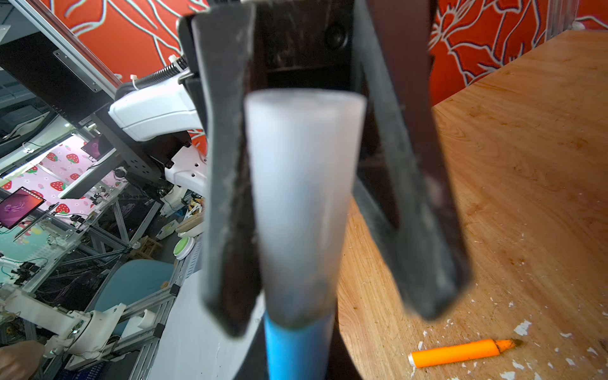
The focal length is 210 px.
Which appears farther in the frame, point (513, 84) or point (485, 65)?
point (485, 65)

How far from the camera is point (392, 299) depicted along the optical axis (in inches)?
13.51

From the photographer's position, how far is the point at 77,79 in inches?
23.81

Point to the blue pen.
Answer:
(296, 348)

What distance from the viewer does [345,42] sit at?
7.6 centimetres

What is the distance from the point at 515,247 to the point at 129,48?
0.849 m

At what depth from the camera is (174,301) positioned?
0.660 m

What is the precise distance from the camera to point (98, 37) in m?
0.505

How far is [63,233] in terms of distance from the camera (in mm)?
2317

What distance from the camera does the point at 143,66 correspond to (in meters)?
0.543

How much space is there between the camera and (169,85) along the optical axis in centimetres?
25.1

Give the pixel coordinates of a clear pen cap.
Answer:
(302, 197)

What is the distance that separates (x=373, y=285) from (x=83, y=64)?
79.2 cm

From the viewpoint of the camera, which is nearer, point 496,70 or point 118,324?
point 496,70

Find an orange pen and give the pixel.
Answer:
[461,352]

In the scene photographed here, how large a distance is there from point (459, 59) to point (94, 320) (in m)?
1.321

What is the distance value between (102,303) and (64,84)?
887 millimetres

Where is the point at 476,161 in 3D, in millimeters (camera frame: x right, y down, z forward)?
(352, -40, 417)

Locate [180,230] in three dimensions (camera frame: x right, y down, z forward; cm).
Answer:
(-45.7, 17.5, 84.1)

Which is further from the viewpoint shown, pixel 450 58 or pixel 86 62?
pixel 450 58
